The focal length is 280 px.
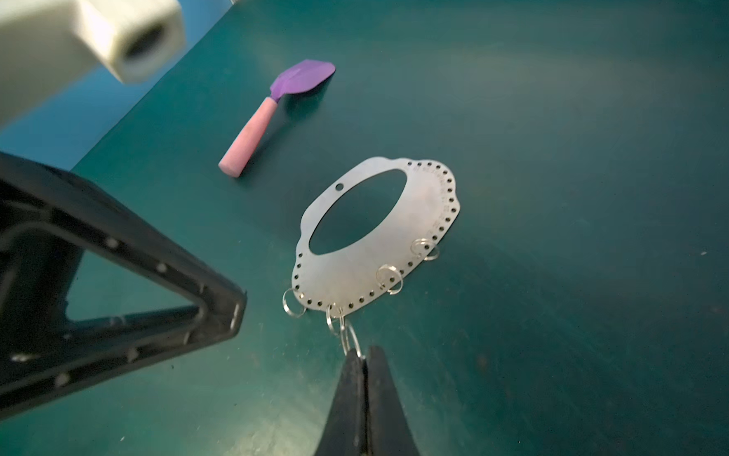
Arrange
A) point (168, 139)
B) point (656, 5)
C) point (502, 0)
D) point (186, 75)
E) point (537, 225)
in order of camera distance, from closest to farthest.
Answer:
1. point (537, 225)
2. point (656, 5)
3. point (502, 0)
4. point (168, 139)
5. point (186, 75)

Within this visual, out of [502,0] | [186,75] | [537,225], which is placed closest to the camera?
[537,225]

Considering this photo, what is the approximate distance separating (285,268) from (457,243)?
15.5 centimetres

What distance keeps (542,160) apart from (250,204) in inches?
11.44

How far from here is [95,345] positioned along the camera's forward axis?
0.262 feet

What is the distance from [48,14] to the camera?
0.242 feet

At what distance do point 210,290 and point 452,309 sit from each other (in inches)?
6.50

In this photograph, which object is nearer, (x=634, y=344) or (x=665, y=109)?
(x=634, y=344)

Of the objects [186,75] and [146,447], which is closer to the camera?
[146,447]

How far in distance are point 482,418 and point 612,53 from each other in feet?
1.073

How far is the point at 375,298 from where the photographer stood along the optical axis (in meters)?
0.227

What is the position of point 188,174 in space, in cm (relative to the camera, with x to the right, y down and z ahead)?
(-23.6, -6.8, 36.2)

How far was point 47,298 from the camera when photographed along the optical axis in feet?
0.248

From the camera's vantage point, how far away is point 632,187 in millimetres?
208

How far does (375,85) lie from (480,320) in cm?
27.3

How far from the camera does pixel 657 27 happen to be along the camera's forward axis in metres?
0.258

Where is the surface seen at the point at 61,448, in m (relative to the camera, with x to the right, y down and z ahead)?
(-0.257, 0.173, 0.250)

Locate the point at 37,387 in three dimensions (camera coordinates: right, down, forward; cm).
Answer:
(-8.7, 3.9, 7.7)

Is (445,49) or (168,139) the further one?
(168,139)

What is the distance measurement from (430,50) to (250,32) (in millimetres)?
370

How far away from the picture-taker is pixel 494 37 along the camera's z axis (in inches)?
12.36

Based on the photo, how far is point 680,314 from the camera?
17.4cm

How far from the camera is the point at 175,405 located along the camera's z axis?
23.7 centimetres
